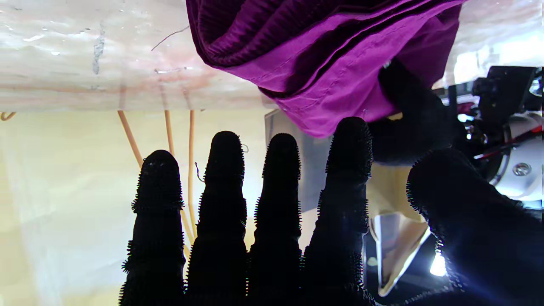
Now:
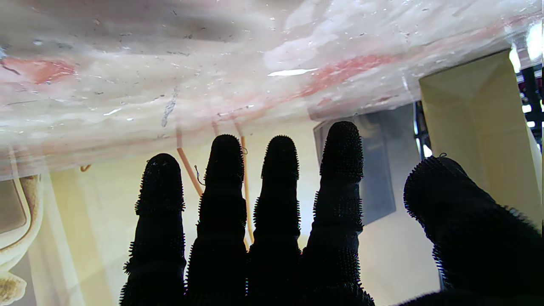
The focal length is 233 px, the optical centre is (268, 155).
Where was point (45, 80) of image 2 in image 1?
out of view
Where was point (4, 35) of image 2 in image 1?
out of view
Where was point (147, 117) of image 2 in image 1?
[75, 56]
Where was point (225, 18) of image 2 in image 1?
out of view
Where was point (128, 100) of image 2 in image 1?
[50, 25]
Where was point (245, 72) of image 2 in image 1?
[172, 21]
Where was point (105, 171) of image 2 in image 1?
[31, 125]
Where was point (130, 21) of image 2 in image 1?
out of view
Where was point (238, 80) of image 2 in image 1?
[167, 30]
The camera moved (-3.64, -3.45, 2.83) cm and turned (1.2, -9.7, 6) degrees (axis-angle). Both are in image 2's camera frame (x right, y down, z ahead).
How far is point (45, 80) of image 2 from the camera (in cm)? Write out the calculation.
Match in image 1: out of view, so can't triangulate
Estimated depth ≈ 10.6 cm
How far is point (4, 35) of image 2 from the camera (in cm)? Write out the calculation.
Match in image 1: out of view, so can't triangulate
Estimated depth ≈ 7.3 cm
